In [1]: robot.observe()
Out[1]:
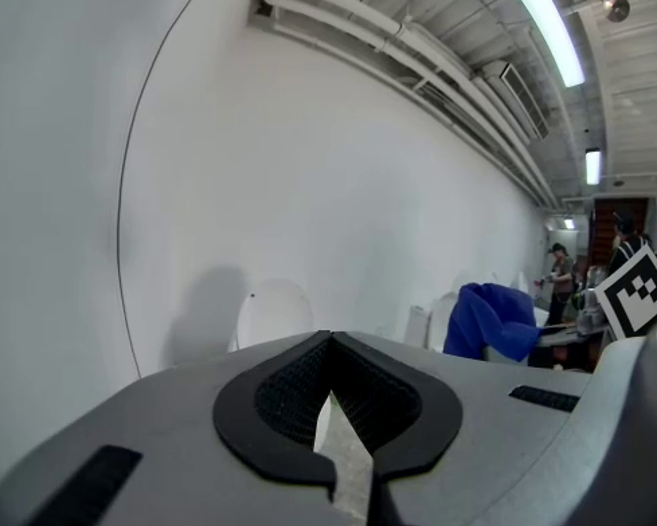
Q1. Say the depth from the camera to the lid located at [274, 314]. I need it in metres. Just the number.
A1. 1.01

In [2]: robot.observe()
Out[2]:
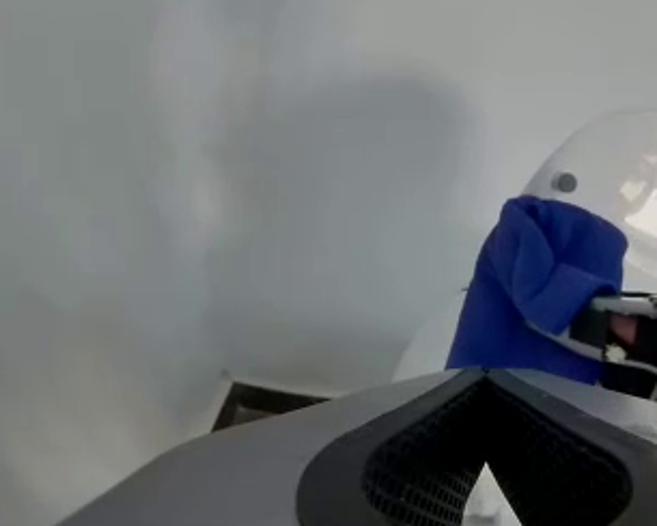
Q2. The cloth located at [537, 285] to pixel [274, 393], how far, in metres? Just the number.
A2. 0.79

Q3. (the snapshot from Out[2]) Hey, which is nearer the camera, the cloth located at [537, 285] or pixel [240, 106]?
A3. cloth located at [537, 285]

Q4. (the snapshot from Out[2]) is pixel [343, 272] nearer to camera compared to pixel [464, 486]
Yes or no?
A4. no

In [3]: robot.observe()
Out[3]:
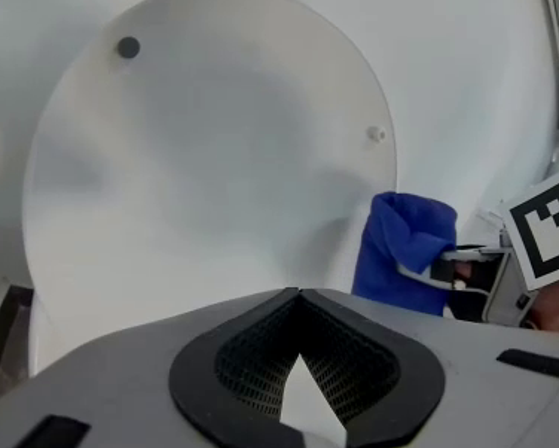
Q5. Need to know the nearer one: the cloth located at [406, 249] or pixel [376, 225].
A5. cloth located at [406, 249]

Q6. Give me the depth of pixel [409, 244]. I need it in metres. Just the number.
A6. 0.20

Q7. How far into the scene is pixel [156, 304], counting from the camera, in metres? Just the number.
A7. 0.23

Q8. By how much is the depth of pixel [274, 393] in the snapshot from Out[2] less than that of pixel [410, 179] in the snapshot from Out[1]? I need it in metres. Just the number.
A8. 0.73

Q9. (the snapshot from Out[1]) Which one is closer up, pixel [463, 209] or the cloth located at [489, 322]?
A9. cloth located at [489, 322]

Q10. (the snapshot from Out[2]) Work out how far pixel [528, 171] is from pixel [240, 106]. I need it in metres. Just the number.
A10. 0.50

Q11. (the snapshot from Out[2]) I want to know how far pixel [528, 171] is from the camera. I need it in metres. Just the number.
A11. 0.46

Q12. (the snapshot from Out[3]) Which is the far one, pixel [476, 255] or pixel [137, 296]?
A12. pixel [137, 296]

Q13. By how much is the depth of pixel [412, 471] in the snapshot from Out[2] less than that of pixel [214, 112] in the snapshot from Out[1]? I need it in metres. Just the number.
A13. 0.82

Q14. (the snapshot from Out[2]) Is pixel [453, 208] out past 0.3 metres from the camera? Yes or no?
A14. yes

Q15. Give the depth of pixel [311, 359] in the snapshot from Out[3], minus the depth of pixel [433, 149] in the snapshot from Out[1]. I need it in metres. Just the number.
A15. -1.53

